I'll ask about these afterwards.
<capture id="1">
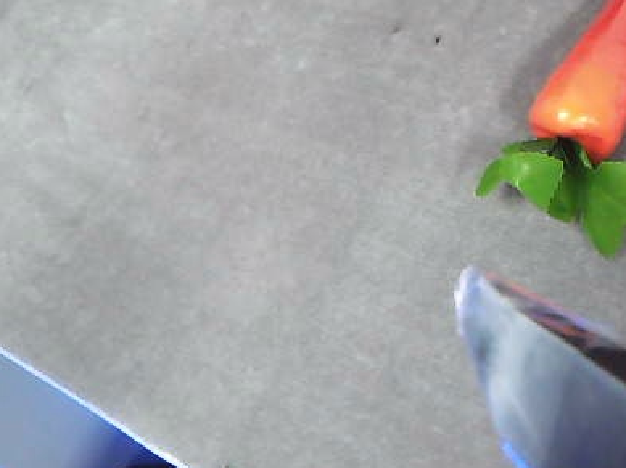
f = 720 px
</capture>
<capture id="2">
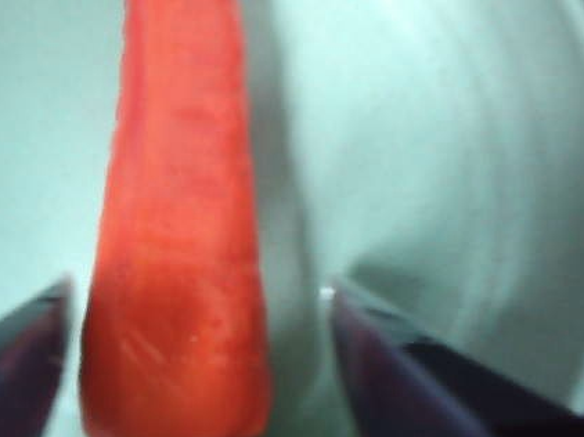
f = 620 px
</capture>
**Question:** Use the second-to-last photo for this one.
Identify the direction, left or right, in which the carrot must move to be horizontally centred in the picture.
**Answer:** Left

